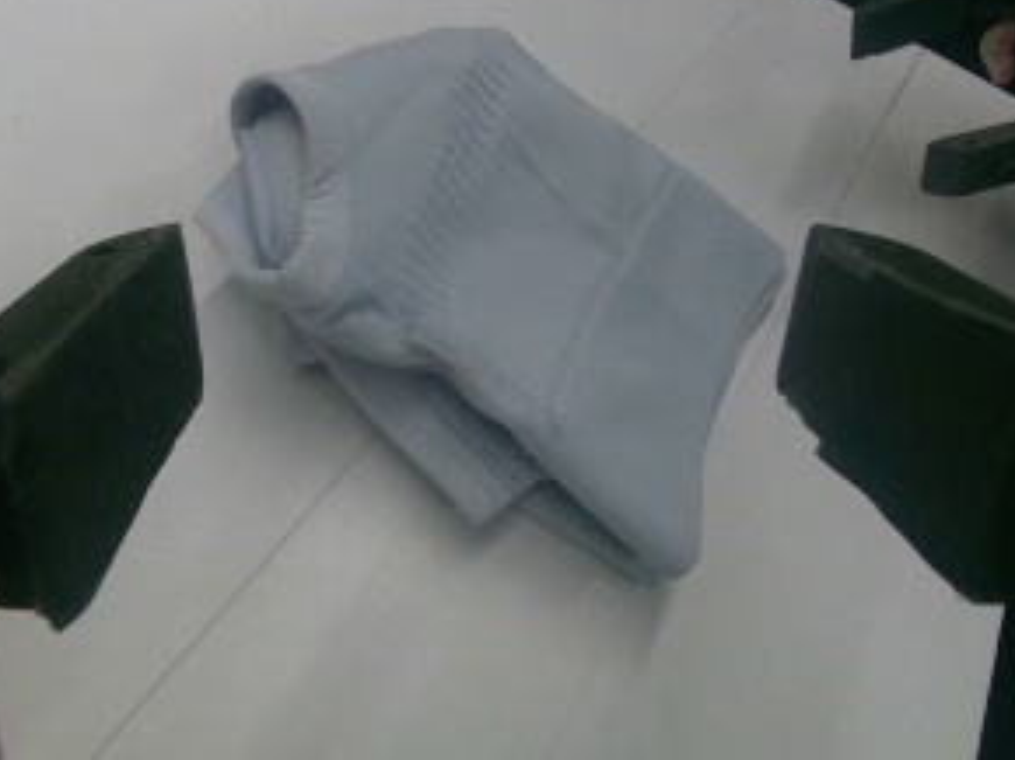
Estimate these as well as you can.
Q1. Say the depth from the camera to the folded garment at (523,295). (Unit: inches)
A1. About 9.1 inches.

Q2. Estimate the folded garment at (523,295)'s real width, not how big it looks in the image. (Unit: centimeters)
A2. About 17.9 centimeters.

